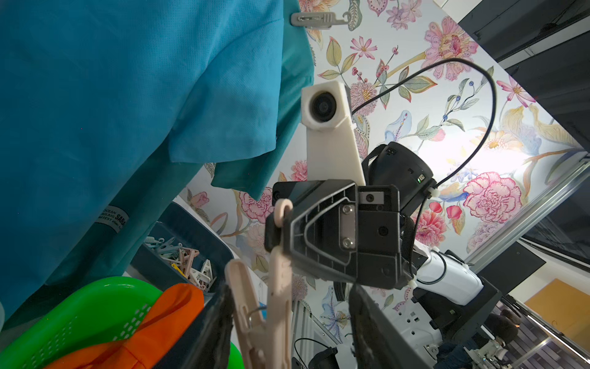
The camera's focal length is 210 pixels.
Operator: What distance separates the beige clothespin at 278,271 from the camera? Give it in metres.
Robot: 0.084 metres.
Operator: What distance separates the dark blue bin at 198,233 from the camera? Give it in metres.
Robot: 0.544 metres.
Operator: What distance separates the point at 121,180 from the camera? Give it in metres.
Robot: 0.213 metres.
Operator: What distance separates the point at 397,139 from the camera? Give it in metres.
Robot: 0.654 metres.
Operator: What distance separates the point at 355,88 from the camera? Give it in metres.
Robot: 0.655 metres.
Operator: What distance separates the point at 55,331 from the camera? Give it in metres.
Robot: 0.219 metres.
